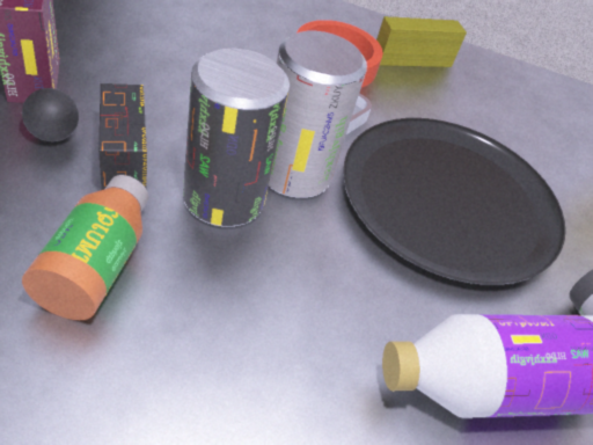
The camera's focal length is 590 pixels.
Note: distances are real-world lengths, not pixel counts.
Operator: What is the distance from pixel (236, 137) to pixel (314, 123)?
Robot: Around 7cm
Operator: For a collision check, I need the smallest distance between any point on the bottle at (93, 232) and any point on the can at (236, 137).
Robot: Around 3cm
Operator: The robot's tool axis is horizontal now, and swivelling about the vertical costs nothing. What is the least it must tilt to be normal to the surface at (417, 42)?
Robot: Around 0°
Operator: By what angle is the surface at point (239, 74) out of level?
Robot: Around 0°
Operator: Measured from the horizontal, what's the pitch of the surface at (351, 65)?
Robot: Around 1°
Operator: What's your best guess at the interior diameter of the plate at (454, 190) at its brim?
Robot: Around 20cm
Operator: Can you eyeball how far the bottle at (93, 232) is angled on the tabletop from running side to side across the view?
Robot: Around 76°
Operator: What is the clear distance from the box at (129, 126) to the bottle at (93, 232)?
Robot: Around 1cm
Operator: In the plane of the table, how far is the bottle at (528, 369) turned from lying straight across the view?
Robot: Around 7°
